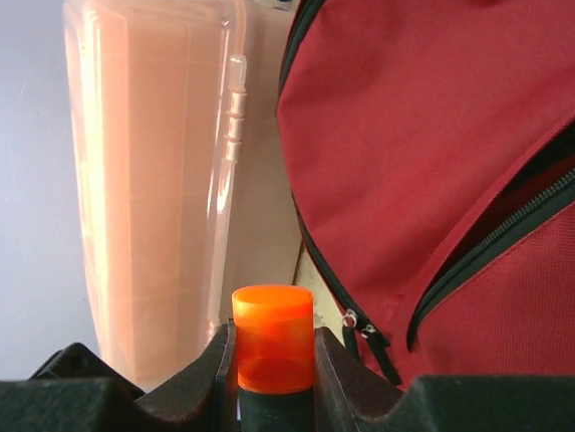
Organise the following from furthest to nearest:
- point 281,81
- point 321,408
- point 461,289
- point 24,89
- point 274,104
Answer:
point 24,89 > point 274,104 > point 281,81 > point 461,289 > point 321,408

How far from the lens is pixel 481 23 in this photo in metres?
0.232

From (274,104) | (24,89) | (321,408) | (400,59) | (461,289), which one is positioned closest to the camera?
(321,408)

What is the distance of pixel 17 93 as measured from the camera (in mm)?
555

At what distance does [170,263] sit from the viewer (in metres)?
0.410

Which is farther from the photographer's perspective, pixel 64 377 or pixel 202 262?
pixel 202 262

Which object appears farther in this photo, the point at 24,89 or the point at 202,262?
the point at 24,89

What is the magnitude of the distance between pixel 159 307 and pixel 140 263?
5.6cm

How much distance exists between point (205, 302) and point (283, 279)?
0.096 m

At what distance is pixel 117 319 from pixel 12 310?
0.830 feet

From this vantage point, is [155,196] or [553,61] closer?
[553,61]

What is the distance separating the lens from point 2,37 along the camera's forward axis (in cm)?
54.4

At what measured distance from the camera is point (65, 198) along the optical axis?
0.591m

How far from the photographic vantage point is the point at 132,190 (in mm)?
360

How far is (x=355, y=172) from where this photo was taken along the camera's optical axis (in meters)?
0.309

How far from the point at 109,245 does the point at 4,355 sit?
0.331m

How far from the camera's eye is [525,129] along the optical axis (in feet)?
0.730

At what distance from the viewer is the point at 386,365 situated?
32.6 cm

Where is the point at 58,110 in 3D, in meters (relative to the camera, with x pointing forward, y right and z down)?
(0.579, -0.305, -0.141)

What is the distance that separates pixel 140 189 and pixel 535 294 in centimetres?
29.5

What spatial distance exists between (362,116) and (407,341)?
0.147m

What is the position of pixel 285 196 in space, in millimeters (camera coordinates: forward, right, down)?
(431, -2, -19)

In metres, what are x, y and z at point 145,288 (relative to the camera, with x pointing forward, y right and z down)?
(0.412, -0.136, 0.069)
